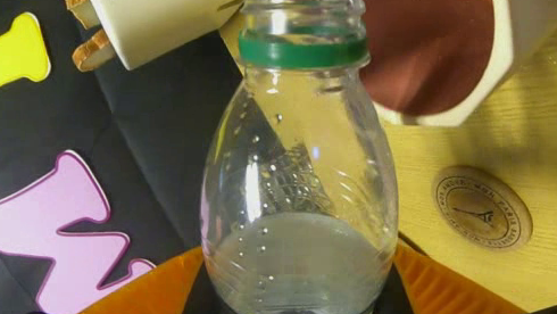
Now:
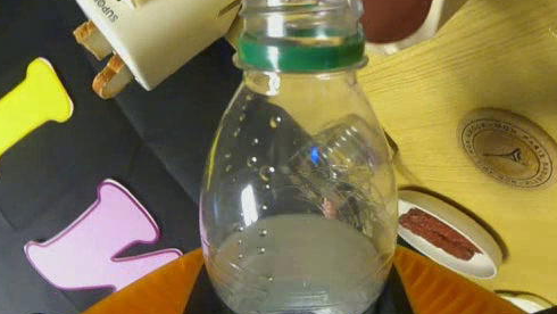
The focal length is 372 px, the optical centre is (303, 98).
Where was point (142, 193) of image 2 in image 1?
[100, 171]
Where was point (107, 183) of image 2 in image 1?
[67, 154]
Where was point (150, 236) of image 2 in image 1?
[100, 215]
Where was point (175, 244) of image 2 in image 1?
[123, 227]
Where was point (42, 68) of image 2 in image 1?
[28, 23]
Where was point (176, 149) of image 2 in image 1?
[142, 132]
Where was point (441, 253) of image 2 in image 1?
hidden
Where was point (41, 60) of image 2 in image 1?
[29, 15]
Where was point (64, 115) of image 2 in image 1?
[39, 75]
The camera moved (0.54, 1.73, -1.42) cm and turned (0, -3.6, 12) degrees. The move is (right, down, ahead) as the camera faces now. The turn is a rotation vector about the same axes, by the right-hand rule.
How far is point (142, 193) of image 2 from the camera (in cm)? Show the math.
Same point in image 1: (100, 171)
Lens distortion: too large to triangulate
Depth ≈ 59.2 cm
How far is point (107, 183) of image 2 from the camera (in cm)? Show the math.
Same point in image 1: (67, 154)
Lens distortion: too large to triangulate
Depth ≈ 59.0 cm
